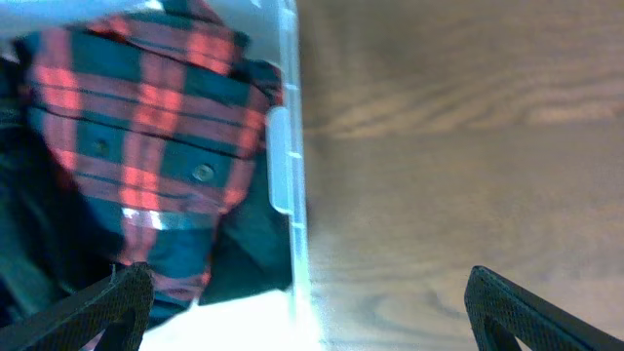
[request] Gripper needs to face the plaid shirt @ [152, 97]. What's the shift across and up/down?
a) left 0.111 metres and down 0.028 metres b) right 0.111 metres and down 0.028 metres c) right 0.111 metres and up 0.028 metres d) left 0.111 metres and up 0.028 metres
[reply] d) left 0.111 metres and up 0.028 metres
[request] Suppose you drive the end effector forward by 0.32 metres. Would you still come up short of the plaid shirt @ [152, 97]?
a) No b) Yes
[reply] a) No
